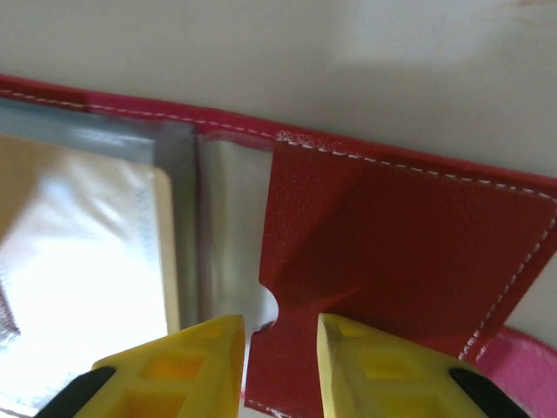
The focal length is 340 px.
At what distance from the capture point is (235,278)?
0.093m

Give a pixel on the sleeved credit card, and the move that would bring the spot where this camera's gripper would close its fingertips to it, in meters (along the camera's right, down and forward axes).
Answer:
(78, 226), offset (-0.049, -0.029, -0.012)

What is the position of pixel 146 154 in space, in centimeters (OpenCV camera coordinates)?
(-2.6, -1.1, 6.7)

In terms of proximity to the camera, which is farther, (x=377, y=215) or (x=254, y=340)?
(x=254, y=340)

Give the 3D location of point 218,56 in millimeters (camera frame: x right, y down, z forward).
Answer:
(-11, -30, 67)

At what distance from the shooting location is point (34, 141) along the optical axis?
0.235 feet

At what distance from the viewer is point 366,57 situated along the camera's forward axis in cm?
6.1

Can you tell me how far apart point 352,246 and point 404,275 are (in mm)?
14

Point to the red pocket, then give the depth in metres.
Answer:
[392,244], 0.076 metres

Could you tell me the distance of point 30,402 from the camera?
0.176 m

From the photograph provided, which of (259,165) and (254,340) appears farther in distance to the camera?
(254,340)

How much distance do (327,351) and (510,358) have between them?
0.166 ft

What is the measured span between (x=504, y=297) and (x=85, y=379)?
0.087 m

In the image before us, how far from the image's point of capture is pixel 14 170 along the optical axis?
7.7cm

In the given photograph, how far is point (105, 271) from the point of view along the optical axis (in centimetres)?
9.0

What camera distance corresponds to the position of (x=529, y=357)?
0.086 meters

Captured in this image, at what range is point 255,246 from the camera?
0.281 ft

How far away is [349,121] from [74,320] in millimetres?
104
